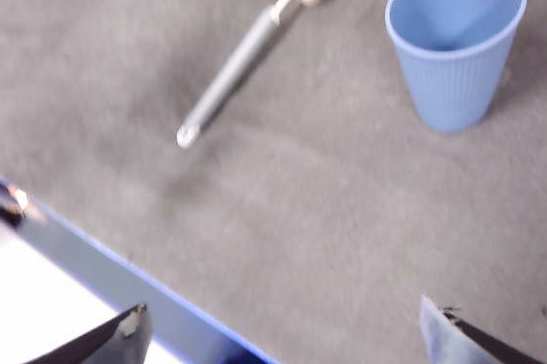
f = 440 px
Prompt: Does reaching the cup at [456, 63] mean moving the hand left or right?
Response: Right.

Prompt: How far to go forward till I'm level with the cup at [456, 63]? A rough figure will do.
Response: About 18 cm.

Prompt: Robot, how far up or down in your own frame do you need to shift to line up with the cup at [456, 63]? A rough figure will do.
Response: Up: 7 cm.

